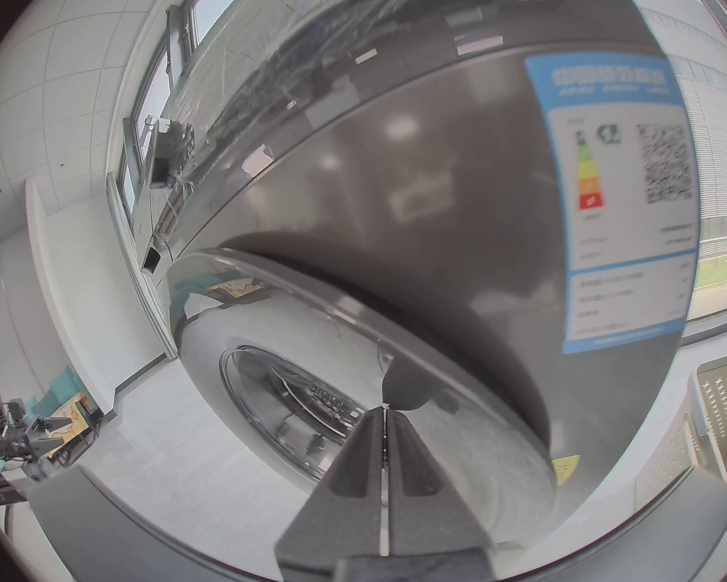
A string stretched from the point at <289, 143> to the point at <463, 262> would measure 8.9 centimetres.
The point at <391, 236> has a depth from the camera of 8.7 centimetres.
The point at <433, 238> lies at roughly 7.9 centimetres from the camera.
